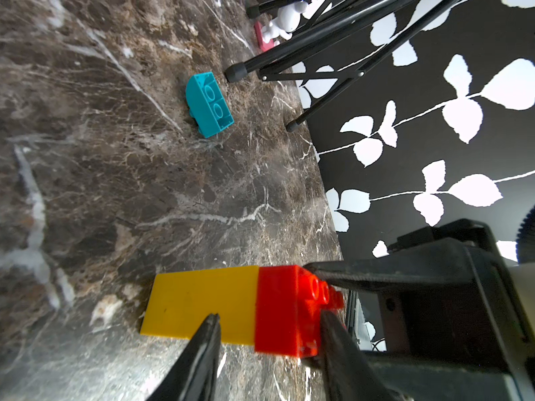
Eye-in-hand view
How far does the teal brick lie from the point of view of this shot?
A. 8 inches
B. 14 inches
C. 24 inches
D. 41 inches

A. 8 inches

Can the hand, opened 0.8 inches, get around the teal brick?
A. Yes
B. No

B. No

